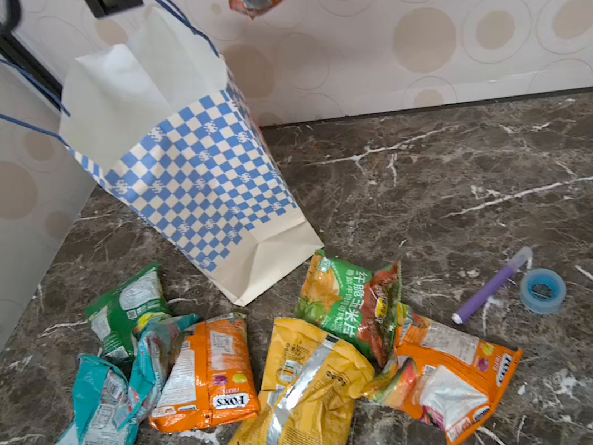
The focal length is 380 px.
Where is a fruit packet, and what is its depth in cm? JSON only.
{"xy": [347, 302], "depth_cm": 48.4}
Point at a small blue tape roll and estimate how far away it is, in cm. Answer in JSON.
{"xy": [540, 276], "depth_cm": 46.5}
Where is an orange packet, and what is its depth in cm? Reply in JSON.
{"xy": [210, 392], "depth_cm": 46.3}
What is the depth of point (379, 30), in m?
0.624
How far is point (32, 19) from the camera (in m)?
0.692
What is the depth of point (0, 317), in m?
0.716
